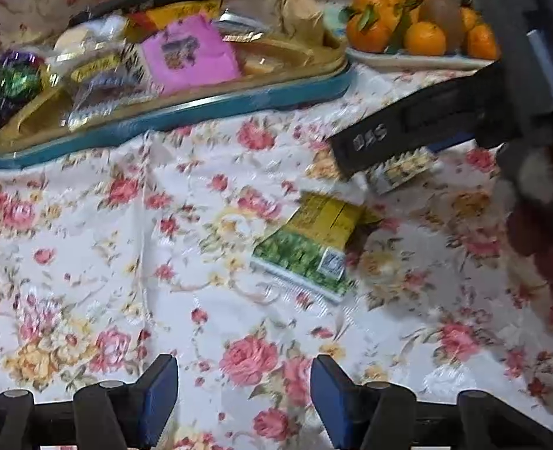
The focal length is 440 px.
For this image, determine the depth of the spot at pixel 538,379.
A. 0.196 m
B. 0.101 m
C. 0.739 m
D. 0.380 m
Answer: A
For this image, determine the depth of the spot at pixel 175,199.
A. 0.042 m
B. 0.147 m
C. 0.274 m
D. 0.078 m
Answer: C
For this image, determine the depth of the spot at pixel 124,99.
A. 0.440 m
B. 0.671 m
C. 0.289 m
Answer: C
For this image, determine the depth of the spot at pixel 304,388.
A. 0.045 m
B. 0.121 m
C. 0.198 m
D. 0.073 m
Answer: C
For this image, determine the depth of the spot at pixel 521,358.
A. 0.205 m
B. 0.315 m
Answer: A
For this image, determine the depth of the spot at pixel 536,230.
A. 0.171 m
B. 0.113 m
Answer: A
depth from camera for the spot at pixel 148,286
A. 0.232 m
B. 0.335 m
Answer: A
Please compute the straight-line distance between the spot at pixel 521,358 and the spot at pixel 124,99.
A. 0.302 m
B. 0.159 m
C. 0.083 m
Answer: A
